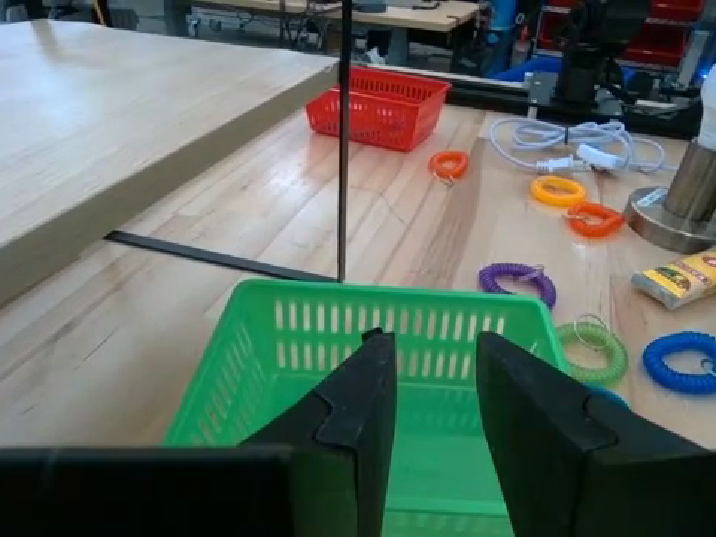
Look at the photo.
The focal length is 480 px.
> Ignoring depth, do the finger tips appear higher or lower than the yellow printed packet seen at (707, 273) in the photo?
In the photo, the finger tips appear lower than the yellow printed packet seen at (707, 273).
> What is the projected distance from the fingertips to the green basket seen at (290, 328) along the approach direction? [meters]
Approx. 0.129 meters.
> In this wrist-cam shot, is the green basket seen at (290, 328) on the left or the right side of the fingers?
The answer is left.
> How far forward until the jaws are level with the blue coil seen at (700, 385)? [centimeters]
Close to 13.9 centimeters.
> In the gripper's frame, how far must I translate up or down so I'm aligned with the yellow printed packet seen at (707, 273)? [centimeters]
Move 6.3 centimeters down.
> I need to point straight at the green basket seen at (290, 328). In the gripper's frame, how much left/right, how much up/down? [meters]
Go 0.065 meters to the left and 0.057 meters down.
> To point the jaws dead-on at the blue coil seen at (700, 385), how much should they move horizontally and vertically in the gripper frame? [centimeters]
Aligning the claw with the blue coil seen at (700, 385) in the gripper's own frame takes 16.4 centimeters to the right and 9.8 centimeters down.
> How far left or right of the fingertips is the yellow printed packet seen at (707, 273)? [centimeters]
21.5 centimeters to the right, roughly.
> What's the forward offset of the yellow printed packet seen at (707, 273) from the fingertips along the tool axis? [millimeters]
Close to 229 millimeters.
